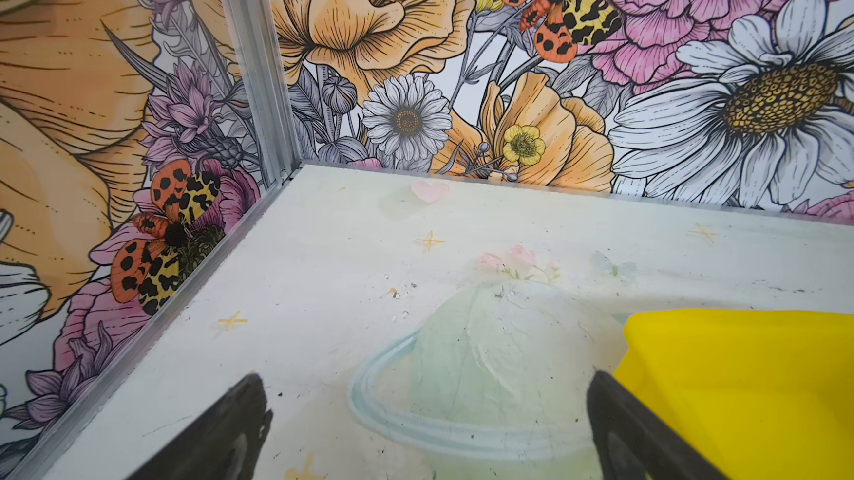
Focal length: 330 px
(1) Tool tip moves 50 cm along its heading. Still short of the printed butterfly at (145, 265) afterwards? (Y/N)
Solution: N
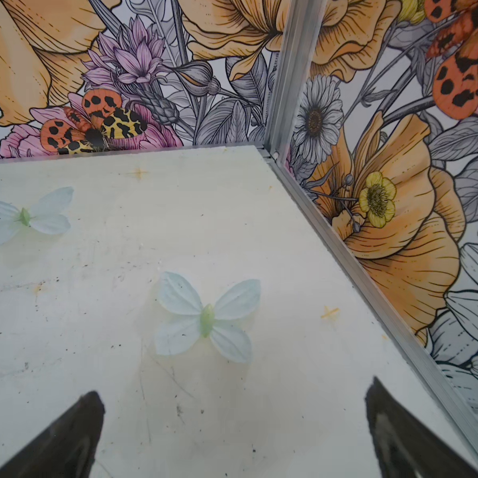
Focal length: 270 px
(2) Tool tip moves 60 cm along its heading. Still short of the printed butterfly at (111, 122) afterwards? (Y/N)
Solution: N
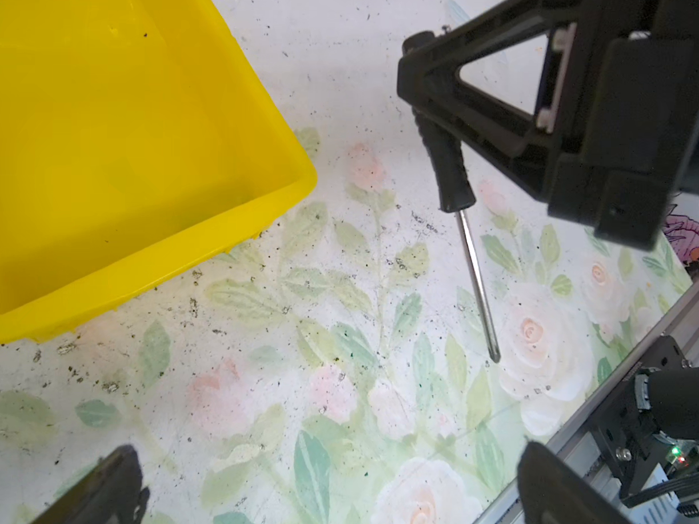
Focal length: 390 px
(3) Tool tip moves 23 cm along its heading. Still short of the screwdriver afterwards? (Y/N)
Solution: N
